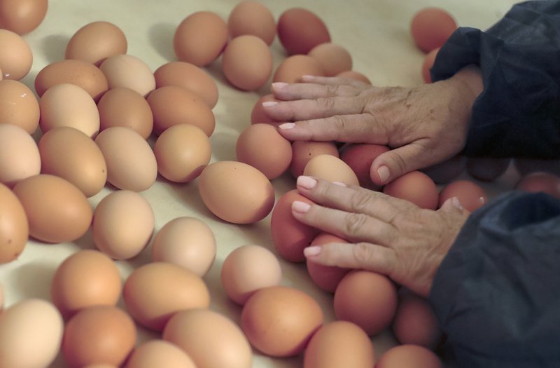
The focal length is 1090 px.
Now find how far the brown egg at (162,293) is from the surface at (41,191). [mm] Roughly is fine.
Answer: 114
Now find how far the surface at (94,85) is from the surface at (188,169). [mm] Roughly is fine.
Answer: 109
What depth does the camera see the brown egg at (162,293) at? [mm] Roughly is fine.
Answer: 721
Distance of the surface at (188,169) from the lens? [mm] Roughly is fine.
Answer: 850
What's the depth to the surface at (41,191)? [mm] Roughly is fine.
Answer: 751
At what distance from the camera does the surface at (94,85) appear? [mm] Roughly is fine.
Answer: 880
